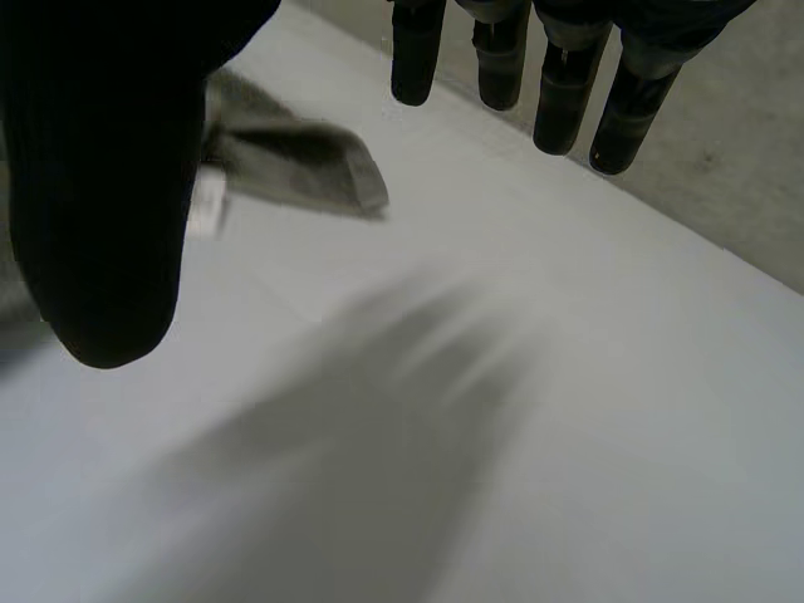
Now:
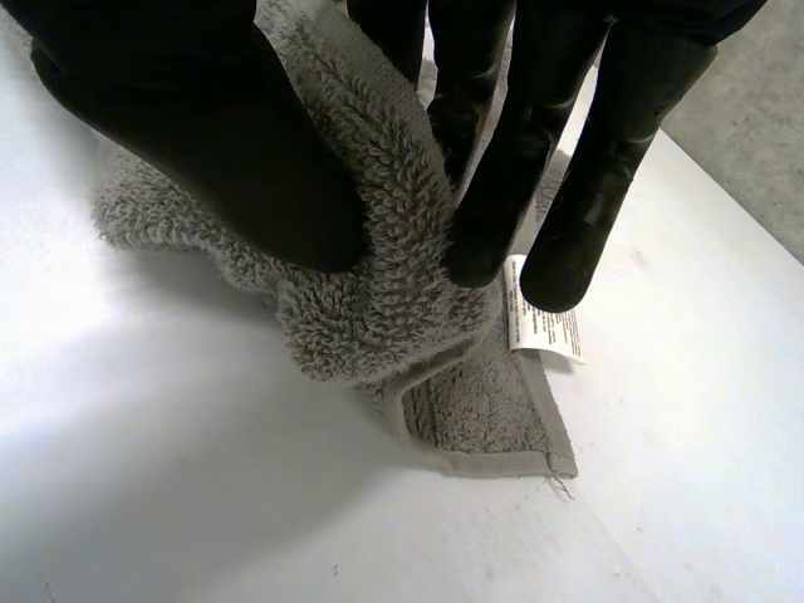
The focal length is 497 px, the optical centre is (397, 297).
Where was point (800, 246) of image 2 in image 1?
[704, 225]
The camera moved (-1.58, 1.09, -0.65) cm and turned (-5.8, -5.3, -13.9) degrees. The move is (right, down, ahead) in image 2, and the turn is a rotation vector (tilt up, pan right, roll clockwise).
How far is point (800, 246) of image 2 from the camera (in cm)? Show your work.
Same point in image 1: (704, 225)
Lens distortion: small
Without the rotation = (704, 225) rotated by (5.8, 5.3, 13.9) degrees = (791, 255)
Shift in x = 791 - 800 = -9 px, too small to triangulate
Estimated depth ≈ 55.5 cm
